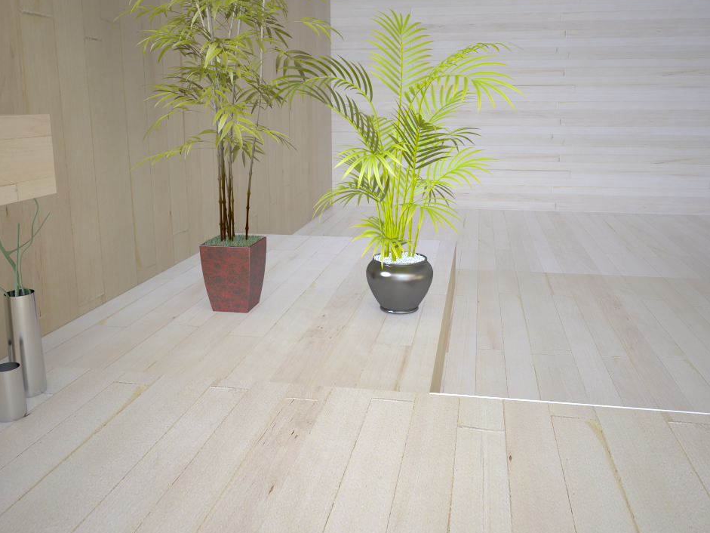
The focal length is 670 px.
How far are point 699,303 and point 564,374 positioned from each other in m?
1.37

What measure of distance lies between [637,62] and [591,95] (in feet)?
1.59

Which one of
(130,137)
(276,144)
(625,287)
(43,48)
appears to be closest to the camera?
(43,48)

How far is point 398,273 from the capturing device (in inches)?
96.7

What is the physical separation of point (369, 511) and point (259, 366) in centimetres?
81

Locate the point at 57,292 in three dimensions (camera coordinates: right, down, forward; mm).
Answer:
(-1065, 92, 2411)

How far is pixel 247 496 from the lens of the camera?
1.41 m

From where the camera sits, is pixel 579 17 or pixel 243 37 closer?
pixel 243 37

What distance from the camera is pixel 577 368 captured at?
2.72 metres

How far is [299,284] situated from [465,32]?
4148 millimetres

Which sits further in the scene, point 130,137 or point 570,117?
point 570,117

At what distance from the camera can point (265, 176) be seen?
4666 millimetres

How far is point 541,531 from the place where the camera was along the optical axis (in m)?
1.30

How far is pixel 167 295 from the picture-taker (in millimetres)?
2814

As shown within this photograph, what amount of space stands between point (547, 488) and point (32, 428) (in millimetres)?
1242

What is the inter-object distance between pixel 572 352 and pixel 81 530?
7.08 feet

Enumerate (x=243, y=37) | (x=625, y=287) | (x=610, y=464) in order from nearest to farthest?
1. (x=610, y=464)
2. (x=243, y=37)
3. (x=625, y=287)

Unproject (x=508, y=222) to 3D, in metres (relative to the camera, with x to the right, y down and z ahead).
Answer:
(1.35, -0.39, 5.87)

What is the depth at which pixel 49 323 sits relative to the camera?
93.4 inches

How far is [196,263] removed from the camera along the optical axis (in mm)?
3360

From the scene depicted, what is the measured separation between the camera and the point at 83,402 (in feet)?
6.03

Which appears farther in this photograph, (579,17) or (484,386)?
(579,17)

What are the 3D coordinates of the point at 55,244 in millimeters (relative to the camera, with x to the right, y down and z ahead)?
(-1063, -77, 2379)
